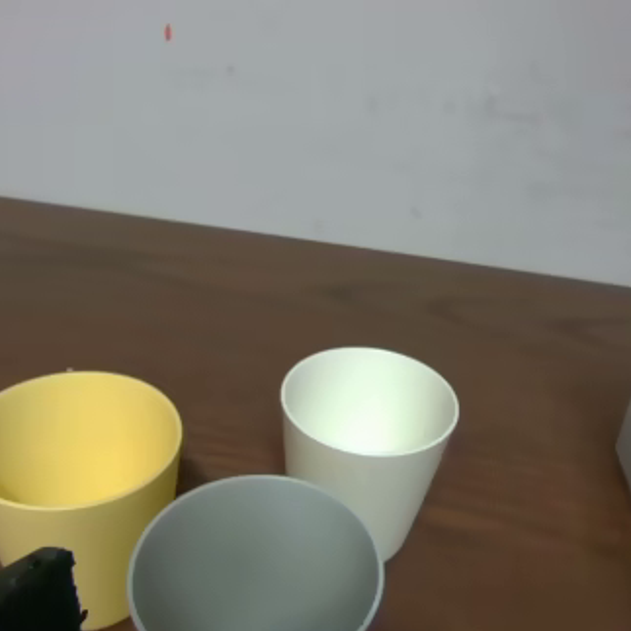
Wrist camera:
Am I closer to the grey cup at 256,573 or to the yellow cup at 71,440? grey cup
